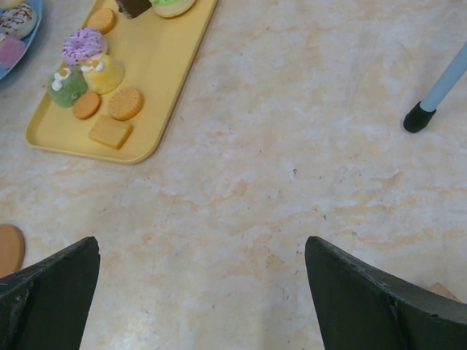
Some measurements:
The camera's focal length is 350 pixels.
If one sentence says the dotted biscuit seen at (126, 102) is not left of centre and another says the dotted biscuit is not right of centre, which sentence is correct, the second or the first? The second.
From the camera's view, which side of the gripper is the dotted biscuit on, right or left? Left.
